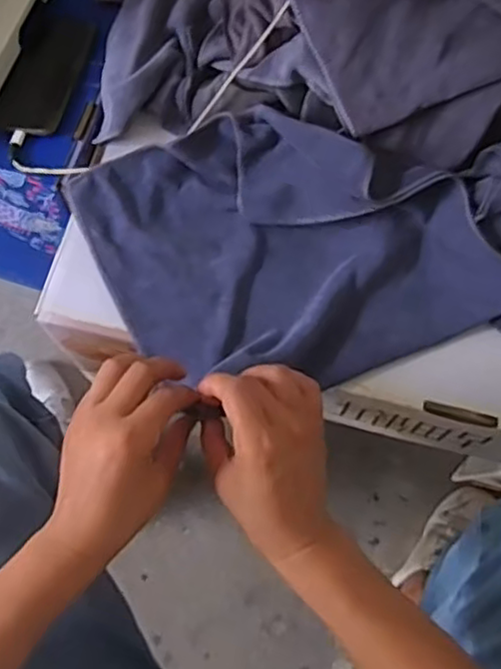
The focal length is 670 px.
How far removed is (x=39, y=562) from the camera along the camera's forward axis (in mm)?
423

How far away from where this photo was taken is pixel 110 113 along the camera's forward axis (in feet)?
2.119

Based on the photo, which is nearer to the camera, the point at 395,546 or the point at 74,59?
the point at 74,59

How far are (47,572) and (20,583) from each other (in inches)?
0.64

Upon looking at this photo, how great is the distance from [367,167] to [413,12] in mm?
135

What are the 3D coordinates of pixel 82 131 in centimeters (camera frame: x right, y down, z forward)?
(-17.9, -21.6, 68.5)

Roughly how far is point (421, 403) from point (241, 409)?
0.212 meters

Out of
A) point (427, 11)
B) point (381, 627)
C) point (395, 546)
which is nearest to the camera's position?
point (381, 627)

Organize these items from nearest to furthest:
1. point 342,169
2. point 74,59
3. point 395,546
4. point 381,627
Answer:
1. point 381,627
2. point 342,169
3. point 74,59
4. point 395,546

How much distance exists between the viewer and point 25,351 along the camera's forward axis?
983mm

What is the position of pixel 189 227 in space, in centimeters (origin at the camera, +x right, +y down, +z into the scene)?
(-5.8, -10.2, 62.3)

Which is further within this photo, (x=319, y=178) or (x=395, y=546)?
(x=395, y=546)

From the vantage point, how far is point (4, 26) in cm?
68.3

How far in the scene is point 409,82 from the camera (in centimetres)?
57.4

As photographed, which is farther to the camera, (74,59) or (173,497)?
(173,497)

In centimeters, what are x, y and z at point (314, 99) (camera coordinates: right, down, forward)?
(6.1, -22.1, 60.8)

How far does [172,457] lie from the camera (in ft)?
1.540

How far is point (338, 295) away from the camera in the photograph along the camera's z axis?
0.604 meters

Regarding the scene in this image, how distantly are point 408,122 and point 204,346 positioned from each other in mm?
274

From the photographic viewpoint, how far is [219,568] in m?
0.899

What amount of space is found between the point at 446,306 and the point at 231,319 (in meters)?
0.193

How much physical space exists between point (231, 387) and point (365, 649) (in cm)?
16.5

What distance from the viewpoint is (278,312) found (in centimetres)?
60.7
